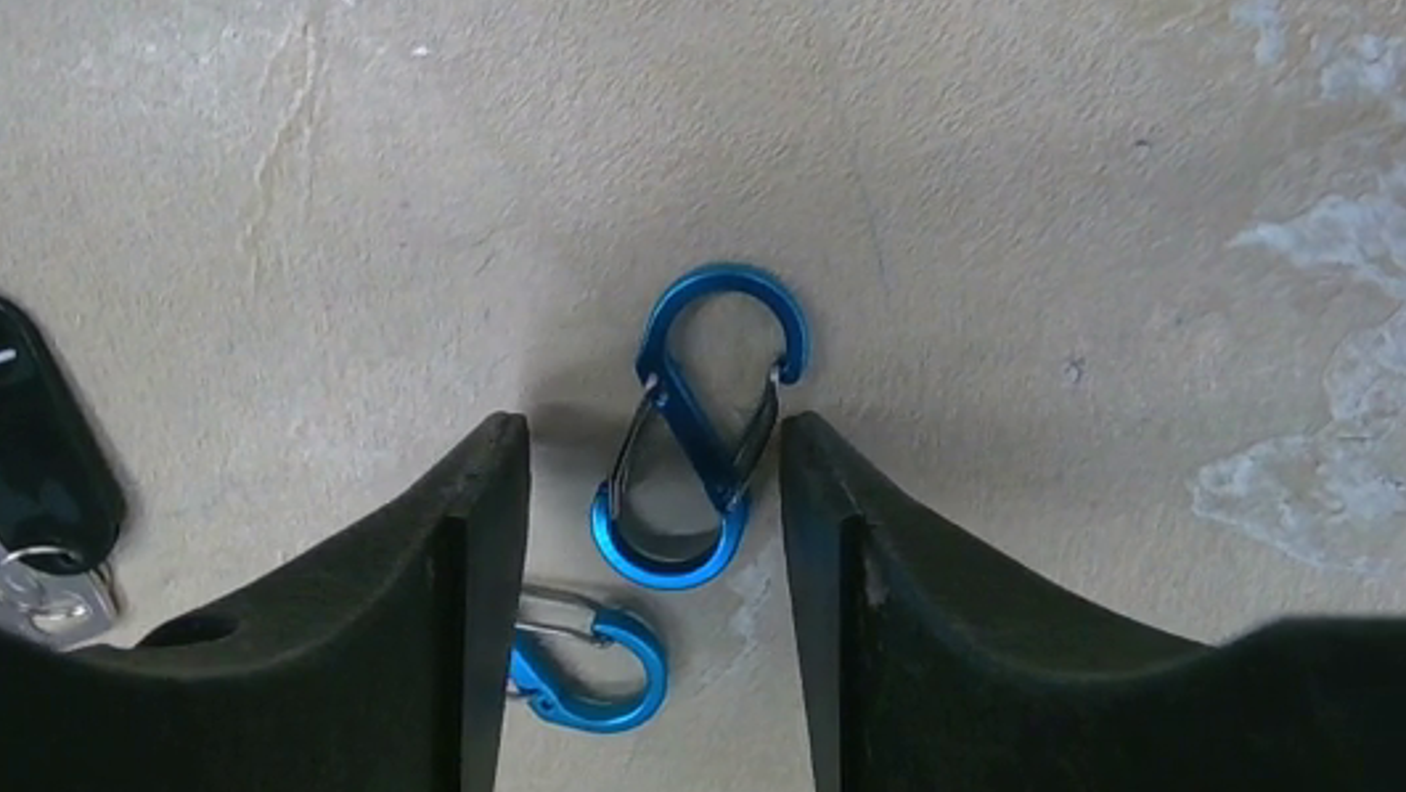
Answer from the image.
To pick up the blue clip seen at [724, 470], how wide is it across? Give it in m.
0.019 m.
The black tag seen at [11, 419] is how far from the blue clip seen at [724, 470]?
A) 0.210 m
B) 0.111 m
B) 0.111 m
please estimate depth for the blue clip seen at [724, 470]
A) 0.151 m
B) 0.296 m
A) 0.151 m
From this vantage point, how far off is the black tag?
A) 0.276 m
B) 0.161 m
B) 0.161 m
